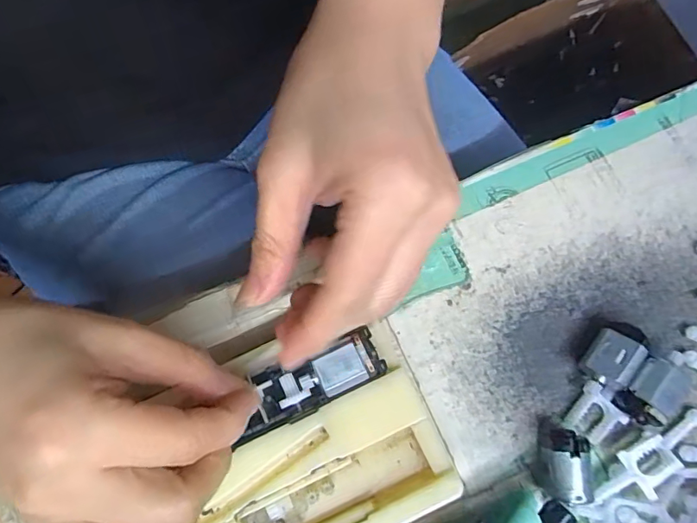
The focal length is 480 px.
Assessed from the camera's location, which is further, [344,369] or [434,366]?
[434,366]

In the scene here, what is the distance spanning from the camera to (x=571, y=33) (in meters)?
0.68

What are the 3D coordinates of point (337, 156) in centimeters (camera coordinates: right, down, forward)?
(-0.4, -3.2, 14.6)

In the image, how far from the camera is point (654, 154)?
9.94 inches

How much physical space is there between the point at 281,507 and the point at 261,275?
0.10 meters

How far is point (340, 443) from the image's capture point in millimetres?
198

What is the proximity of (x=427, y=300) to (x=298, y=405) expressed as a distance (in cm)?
7.9

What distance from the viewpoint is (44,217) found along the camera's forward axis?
29.2 cm

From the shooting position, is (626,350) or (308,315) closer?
(308,315)

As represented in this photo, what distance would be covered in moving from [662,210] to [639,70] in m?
0.49

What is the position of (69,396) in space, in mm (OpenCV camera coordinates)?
(-83, 40, 137)

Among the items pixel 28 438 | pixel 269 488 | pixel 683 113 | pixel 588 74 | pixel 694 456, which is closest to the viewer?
pixel 28 438

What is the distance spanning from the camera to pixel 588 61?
0.67 metres

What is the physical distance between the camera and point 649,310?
0.773ft

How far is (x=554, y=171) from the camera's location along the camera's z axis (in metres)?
0.25

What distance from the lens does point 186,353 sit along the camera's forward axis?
0.18 metres

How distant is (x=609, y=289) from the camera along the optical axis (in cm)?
23.7

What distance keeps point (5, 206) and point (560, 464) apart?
350 millimetres

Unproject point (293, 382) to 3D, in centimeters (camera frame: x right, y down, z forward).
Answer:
(-2.4, 5.1, 20.2)

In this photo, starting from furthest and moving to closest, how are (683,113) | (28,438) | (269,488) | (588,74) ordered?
(588,74) → (683,113) → (269,488) → (28,438)

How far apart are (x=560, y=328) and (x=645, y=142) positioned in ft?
0.35

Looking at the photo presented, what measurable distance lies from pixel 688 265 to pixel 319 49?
0.20m

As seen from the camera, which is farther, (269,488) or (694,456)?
(694,456)
